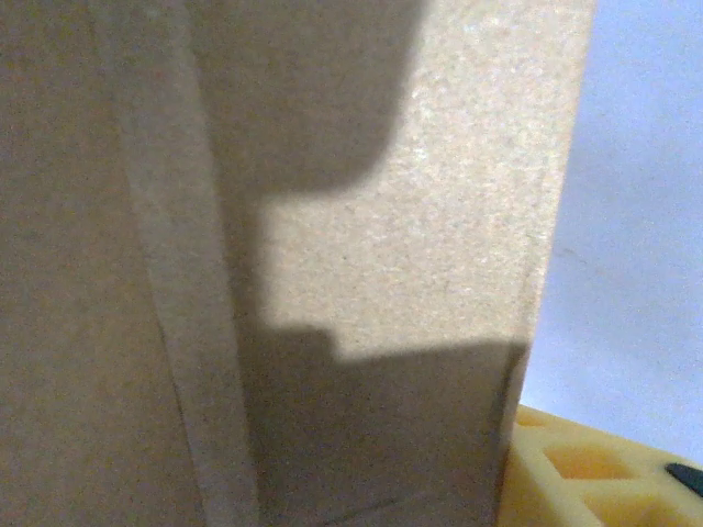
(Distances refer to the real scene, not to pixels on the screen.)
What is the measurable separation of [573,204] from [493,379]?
0.209 meters

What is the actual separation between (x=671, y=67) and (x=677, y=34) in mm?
13

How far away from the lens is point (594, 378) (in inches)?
9.64

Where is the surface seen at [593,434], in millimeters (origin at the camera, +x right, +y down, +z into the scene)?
(41, 29, 73)

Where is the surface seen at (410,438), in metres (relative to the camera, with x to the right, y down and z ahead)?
(0.009, 0.028, 0.069)

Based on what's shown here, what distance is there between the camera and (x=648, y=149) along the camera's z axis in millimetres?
204

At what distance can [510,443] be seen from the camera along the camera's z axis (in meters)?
0.070

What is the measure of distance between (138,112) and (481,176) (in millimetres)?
42

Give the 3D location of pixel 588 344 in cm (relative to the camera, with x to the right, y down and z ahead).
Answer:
(13.5, 4.7, 24.6)

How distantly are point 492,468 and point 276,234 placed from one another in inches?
2.09

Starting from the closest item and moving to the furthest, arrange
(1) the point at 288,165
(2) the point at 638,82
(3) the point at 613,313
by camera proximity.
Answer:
(1) the point at 288,165 < (2) the point at 638,82 < (3) the point at 613,313

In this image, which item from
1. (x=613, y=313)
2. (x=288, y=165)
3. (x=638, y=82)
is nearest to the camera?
(x=288, y=165)

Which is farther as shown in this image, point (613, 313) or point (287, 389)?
point (613, 313)

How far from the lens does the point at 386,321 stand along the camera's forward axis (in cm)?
6.2

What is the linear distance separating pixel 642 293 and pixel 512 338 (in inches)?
7.63

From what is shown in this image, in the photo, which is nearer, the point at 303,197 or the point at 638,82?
the point at 303,197

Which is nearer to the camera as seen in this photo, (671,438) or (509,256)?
(509,256)

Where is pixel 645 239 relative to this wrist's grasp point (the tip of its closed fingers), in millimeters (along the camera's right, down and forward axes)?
(143, -46, 117)

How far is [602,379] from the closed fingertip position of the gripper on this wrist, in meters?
0.205

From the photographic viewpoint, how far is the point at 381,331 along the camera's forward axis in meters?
0.062

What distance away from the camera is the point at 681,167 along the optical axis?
193 mm

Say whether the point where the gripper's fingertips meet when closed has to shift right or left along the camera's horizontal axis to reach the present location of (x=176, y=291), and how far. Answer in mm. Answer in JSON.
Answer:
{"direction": "left", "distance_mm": 25}

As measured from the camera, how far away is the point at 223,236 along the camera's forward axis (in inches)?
2.16

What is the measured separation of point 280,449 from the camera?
6.8 cm

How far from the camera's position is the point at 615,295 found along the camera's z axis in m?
0.228

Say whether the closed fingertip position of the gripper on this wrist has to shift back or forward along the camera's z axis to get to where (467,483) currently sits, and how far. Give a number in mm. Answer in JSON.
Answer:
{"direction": "back", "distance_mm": 21}

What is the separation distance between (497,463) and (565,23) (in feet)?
0.209
